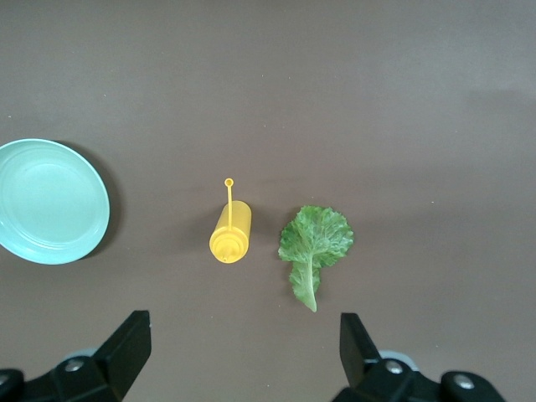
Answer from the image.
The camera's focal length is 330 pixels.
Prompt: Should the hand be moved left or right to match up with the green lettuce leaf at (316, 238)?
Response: right

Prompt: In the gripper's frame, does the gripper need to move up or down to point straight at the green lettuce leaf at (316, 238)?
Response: down

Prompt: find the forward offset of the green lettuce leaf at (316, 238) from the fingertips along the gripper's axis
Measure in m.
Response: 0.360

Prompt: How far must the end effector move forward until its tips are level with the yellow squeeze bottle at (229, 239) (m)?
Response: 0.220

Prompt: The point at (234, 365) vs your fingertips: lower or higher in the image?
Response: lower

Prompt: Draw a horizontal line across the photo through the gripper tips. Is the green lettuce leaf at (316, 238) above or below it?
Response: above

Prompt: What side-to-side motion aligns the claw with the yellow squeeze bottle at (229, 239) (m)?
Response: 0.035 to the left

